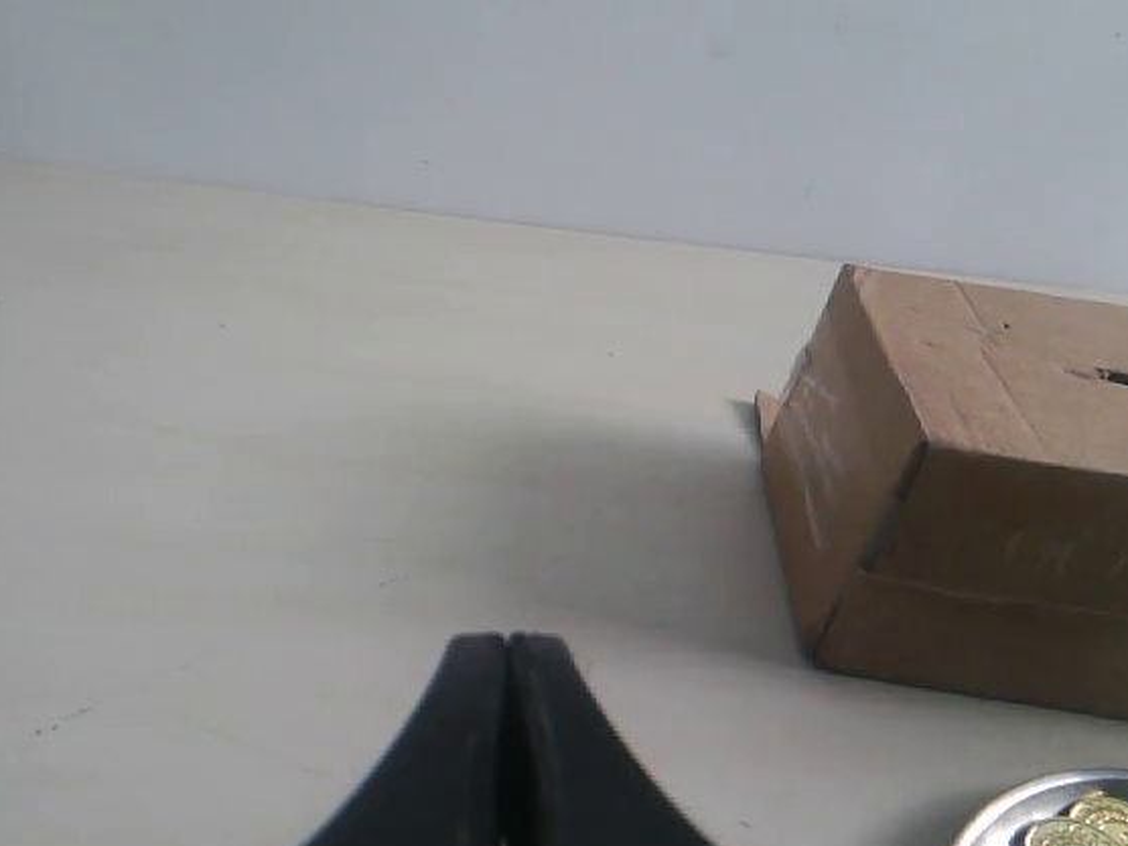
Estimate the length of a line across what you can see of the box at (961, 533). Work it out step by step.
Actual size: about 16.1 cm
Edges: (938, 688), (998, 289)
Size in the image = sqrt((998 - 938)^2 + (688 - 289)^2) = 403 px
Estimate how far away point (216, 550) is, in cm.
38.2
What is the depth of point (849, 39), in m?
0.603
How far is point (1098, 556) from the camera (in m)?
0.325
